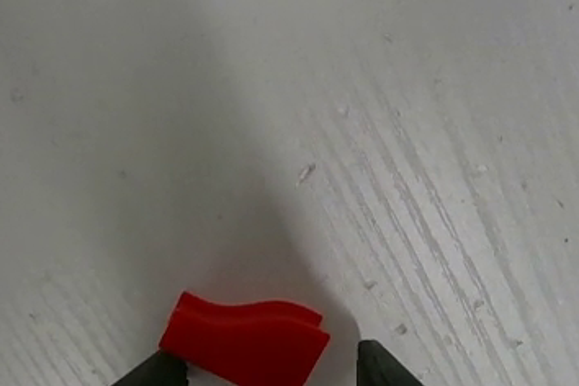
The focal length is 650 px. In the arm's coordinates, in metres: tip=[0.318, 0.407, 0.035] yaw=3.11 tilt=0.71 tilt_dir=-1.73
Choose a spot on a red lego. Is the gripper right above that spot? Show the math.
Red lego: at (247, 344)
Where the gripper would land: (271, 356)
Gap right in the image ≈ -0.005 m
Gap up in the image ≈ 0.006 m
Image right, in the arm's axes = (cos(yaw), sin(yaw)) = (cos(3.11), sin(3.11)) = (-1.000, 0.032)
Image up, in the arm's axes = (-sin(yaw), cos(yaw)) = (-0.032, -1.000)
Move = gap right · image right + gap up · image up = -0.005 · (-1.000, 0.032) + 0.006 · (-0.032, -1.000) = (0.005, -0.006) m
Goal = tip + move = (0.318, 0.407) + (0.005, -0.006) = (0.323, 0.401) m
Length of the move = √(0.005² + (-0.006)²) = 0.008 m
Lined up (within 0.02 m)? 0.008 < 0.02, so yes
